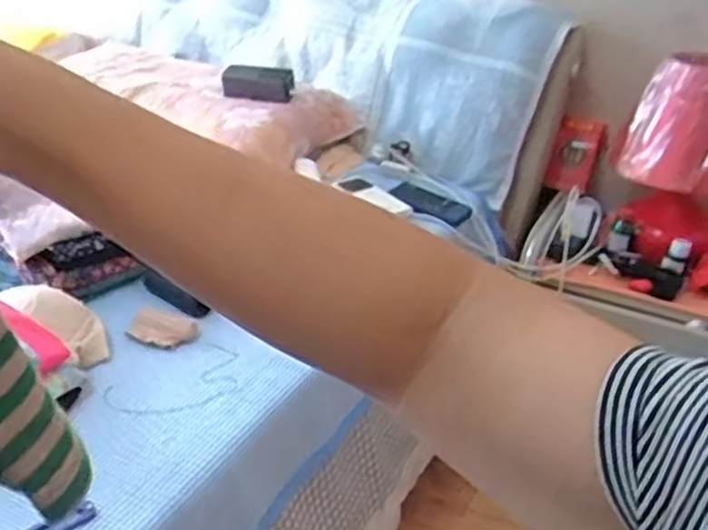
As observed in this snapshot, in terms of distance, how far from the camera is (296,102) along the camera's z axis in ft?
4.464

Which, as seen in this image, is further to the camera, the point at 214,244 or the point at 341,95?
the point at 341,95

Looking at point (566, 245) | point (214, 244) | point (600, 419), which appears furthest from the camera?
point (566, 245)

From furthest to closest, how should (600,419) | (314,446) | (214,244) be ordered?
(314,446)
(214,244)
(600,419)

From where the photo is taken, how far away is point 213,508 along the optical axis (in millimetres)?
768

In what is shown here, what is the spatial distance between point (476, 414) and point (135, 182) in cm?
18.6

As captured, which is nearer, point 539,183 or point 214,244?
point 214,244

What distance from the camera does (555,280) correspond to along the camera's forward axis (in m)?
1.262

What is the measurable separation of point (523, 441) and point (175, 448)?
20.71 inches

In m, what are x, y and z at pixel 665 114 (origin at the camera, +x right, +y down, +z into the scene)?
(0.511, -0.246, 1.192)

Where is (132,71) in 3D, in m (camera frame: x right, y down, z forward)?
(-0.439, -0.383, 1.438)

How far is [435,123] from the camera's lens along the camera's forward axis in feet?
4.531

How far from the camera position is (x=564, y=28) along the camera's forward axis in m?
1.299

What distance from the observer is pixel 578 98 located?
1.421m

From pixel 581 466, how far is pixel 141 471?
53.3 cm

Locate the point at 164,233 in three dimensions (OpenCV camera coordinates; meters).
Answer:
(-0.086, -0.014, 0.331)

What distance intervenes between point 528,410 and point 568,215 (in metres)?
1.053

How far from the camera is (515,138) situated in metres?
1.368

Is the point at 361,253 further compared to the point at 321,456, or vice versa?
the point at 321,456

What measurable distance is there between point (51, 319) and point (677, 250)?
1003 millimetres

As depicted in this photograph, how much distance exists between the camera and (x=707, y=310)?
1.197 m

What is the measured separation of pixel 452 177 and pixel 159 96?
565 millimetres

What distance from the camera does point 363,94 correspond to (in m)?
1.424
